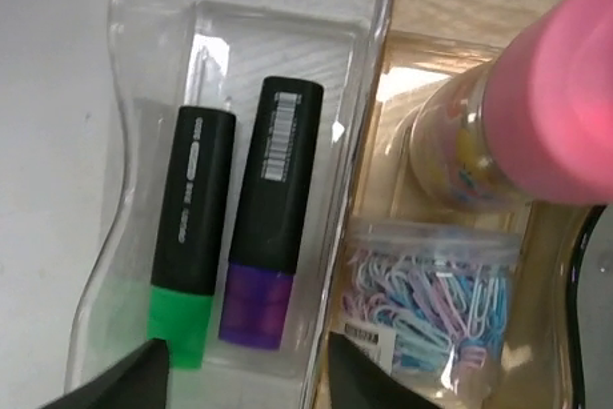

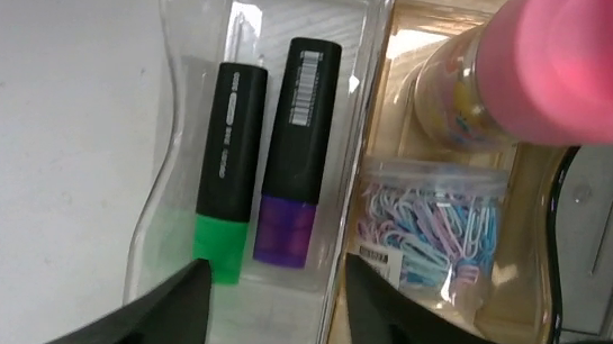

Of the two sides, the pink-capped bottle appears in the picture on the right.
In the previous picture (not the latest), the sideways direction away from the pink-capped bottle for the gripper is left.
